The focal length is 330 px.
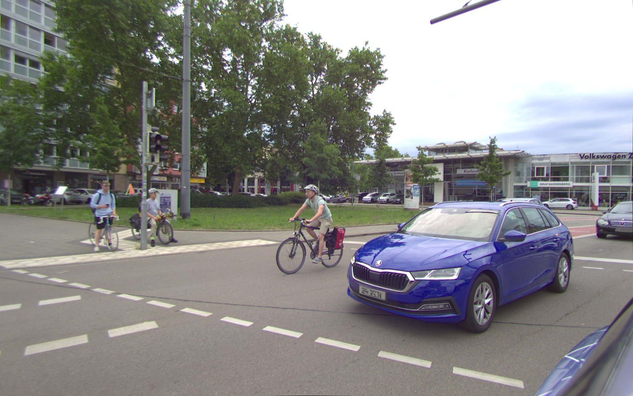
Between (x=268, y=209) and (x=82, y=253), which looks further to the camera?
(x=268, y=209)

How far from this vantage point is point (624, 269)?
6.82 m

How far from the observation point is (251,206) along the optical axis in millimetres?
30565

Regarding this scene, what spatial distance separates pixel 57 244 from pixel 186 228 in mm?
4076

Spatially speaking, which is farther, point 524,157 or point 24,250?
point 524,157

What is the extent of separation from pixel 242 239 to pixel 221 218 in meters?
7.19

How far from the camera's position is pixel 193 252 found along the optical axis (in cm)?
899

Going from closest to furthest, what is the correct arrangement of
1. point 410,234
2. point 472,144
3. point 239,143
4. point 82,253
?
point 410,234, point 82,253, point 239,143, point 472,144

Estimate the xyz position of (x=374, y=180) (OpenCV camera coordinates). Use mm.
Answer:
(6882, -1497, 36172)

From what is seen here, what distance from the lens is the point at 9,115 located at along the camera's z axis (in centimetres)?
2520

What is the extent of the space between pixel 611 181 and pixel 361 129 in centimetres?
3536

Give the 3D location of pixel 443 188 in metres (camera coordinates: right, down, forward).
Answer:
(20.61, -0.82, 51.48)

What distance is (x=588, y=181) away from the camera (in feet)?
142

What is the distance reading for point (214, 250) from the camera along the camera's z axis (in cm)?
919

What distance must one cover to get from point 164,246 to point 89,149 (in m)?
10.6

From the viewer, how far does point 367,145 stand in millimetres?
33259

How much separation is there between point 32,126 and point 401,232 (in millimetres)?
29445

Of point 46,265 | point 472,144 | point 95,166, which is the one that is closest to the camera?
point 46,265

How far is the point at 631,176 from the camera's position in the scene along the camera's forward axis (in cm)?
4185

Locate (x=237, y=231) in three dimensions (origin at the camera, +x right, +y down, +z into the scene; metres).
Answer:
(-2.85, 1.38, 12.47)

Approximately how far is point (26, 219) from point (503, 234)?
18143mm

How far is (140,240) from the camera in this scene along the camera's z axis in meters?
9.07

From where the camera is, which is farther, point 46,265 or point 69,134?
point 69,134
